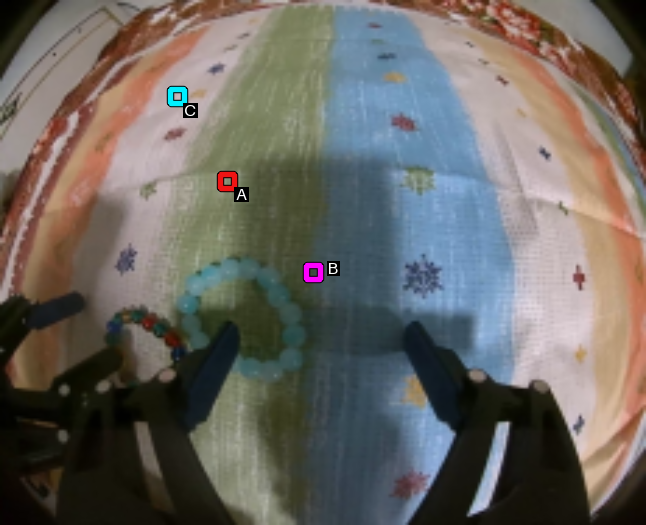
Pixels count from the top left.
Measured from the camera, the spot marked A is 0.145 meters away.
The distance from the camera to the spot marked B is 0.126 meters.
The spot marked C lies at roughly 0.188 meters from the camera.
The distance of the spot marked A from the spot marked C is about 0.164 meters.
